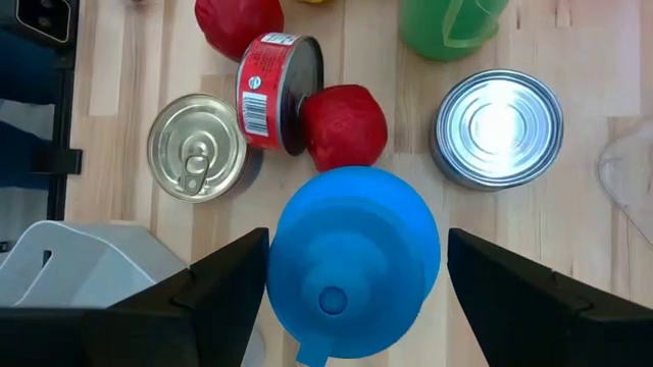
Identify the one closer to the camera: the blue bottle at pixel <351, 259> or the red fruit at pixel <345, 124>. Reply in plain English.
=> The closer one is the blue bottle.
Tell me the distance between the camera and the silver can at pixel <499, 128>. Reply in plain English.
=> The silver can at pixel <499, 128> sits about 22.5 cm away.
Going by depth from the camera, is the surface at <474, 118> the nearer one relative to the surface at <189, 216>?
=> yes
